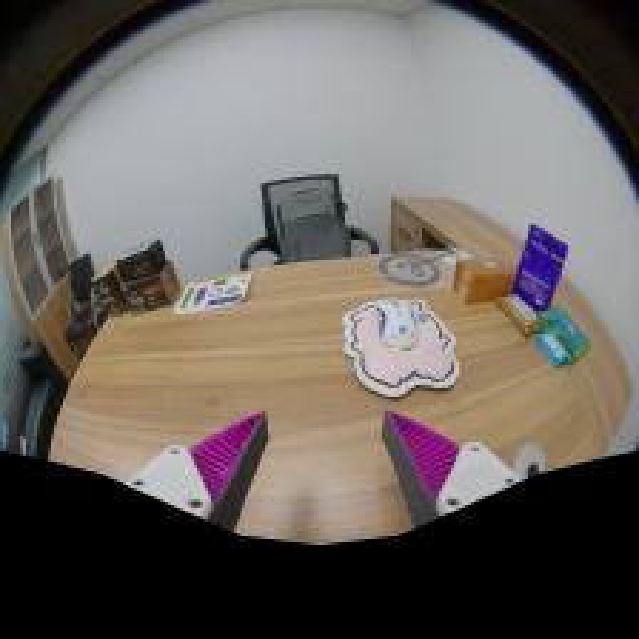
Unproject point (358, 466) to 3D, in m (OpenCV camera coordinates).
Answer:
(0.046, 0.177, 0.259)

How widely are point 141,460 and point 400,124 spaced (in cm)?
204.5

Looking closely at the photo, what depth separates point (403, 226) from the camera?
3.903 ft

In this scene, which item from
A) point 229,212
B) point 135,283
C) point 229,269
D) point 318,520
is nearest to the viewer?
point 318,520

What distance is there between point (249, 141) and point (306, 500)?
179.4 cm

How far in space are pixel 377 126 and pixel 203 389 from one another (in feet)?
5.863

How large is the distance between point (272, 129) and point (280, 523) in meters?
1.821

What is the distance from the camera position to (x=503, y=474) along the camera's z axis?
0.061 metres

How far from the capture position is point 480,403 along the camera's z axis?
11.62 inches

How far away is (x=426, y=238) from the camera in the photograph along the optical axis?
3.227 feet

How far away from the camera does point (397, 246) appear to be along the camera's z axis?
51.59 inches

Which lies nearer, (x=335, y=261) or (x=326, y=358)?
(x=326, y=358)

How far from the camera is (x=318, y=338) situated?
1.440 feet

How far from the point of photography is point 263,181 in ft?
4.833

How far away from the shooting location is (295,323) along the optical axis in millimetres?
476

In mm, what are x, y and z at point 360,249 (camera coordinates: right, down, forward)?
(304, -515, 1797)

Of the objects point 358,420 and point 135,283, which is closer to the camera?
point 358,420

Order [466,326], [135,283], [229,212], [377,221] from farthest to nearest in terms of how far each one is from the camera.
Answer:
[377,221], [229,212], [135,283], [466,326]

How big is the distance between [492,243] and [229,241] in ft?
5.424

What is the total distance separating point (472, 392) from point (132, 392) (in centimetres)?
59.1

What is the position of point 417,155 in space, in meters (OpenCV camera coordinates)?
(0.703, -1.173, 1.404)

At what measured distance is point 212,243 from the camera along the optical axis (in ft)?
5.570

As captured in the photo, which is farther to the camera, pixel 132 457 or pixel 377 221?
pixel 377 221
